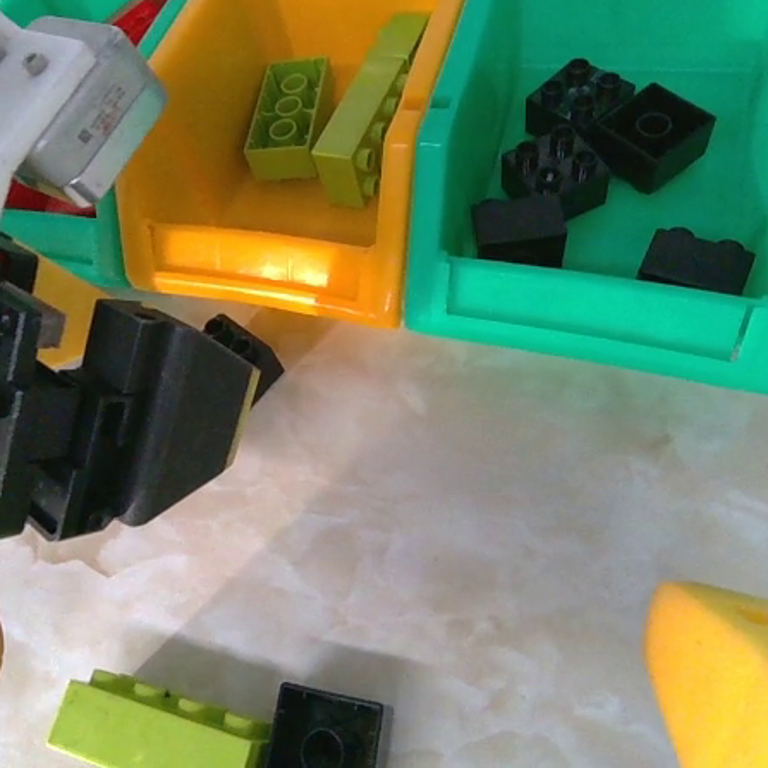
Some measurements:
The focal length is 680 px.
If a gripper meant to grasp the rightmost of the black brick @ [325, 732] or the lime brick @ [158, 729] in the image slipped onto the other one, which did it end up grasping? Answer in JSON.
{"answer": "the lime brick"}
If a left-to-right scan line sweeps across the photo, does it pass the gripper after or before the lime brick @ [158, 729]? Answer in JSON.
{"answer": "after"}
